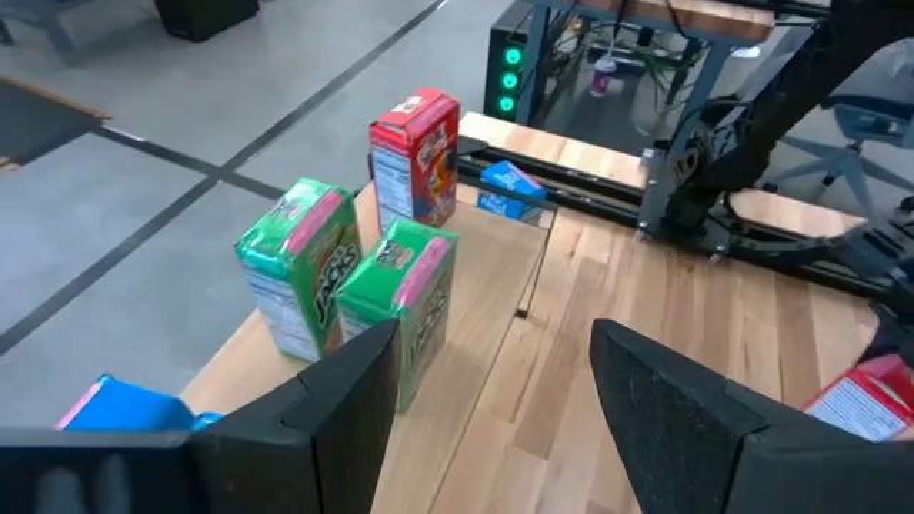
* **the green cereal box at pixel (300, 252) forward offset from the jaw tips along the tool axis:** 6 in
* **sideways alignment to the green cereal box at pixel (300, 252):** Left: 4 in
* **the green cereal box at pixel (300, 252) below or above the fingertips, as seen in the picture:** Above
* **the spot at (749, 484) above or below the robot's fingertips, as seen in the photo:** Below
